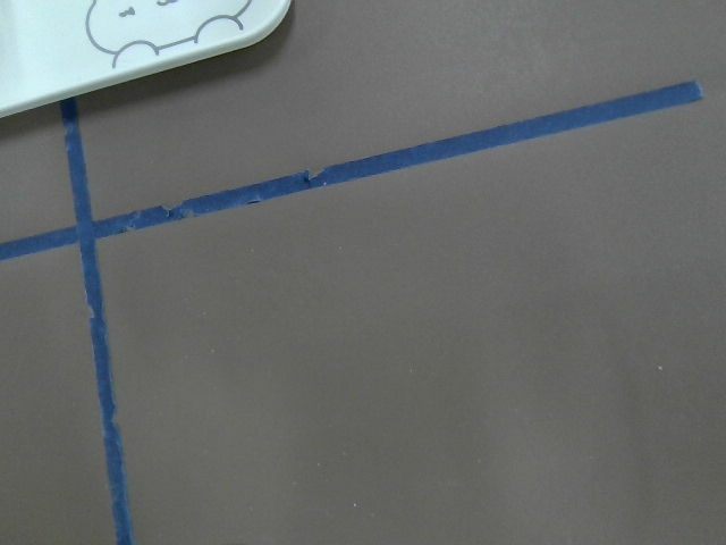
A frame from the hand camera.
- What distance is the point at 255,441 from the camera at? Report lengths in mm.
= 270
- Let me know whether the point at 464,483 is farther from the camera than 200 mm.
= yes
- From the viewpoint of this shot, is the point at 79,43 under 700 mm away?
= yes
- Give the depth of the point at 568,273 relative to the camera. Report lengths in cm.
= 25
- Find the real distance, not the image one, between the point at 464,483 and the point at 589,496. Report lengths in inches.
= 2
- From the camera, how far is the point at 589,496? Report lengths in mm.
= 244
